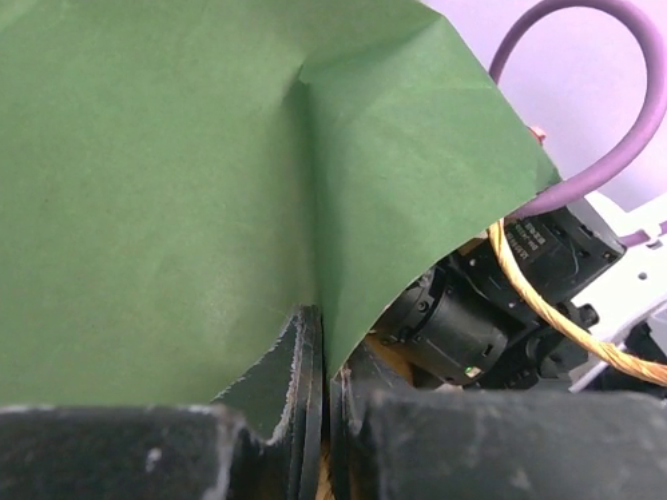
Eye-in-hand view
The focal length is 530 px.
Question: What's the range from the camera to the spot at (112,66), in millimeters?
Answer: 185 millimeters

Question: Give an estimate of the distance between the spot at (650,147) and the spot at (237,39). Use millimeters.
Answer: 817 millimeters

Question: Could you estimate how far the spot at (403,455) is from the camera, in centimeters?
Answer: 3.2 centimeters

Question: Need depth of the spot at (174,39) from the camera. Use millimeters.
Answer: 188 millimeters

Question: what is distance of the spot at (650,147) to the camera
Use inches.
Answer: 31.7 inches

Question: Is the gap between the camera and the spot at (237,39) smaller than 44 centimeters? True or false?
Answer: true

